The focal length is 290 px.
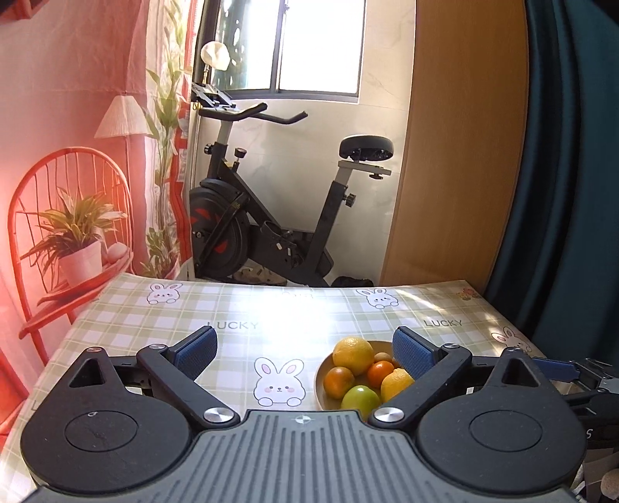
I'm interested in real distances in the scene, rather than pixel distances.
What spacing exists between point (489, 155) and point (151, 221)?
1064 mm

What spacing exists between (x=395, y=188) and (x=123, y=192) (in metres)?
1.207

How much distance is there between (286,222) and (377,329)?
111.7cm

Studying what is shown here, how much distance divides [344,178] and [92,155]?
0.855m

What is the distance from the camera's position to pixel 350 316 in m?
0.540

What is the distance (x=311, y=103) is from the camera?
4.081 feet

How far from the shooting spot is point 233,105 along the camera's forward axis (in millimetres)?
1166

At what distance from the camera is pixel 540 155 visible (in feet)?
1.612

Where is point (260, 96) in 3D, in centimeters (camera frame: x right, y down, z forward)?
(-22.6, -88.6, 136.6)

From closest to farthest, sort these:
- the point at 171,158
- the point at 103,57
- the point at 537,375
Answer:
the point at 537,375
the point at 103,57
the point at 171,158

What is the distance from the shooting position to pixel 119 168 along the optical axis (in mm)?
650

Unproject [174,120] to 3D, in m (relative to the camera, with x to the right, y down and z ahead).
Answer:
(-0.490, -0.535, 0.932)

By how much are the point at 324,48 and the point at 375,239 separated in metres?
1.097

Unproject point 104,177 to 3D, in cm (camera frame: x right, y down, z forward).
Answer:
(-51.7, -21.9, 60.3)

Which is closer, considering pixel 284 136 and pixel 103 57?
pixel 103 57

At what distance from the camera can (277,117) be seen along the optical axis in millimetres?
1260

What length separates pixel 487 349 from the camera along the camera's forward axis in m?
0.451

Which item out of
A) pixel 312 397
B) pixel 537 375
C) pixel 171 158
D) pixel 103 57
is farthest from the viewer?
pixel 171 158

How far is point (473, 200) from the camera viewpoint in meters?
0.636

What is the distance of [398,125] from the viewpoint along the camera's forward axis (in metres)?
1.171

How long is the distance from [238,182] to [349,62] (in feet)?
2.858

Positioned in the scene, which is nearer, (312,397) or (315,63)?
(312,397)

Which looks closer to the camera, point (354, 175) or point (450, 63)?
point (450, 63)
